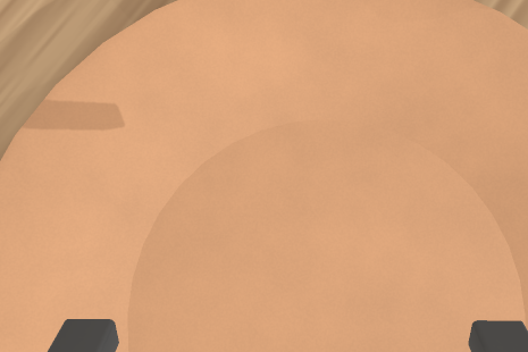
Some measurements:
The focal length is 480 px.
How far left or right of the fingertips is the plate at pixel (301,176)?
Right 0.3 centimetres.
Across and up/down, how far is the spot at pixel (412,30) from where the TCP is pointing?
Right 4.2 centimetres, up 4.0 centimetres.
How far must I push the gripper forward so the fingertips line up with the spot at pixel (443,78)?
9.1 centimetres.
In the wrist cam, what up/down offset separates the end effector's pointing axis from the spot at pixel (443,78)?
Up 2.4 centimetres.
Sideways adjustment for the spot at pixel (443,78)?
Right 5.3 centimetres.
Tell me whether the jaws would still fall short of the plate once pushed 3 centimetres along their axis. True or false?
True.
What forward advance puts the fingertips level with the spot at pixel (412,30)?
9.6 centimetres.
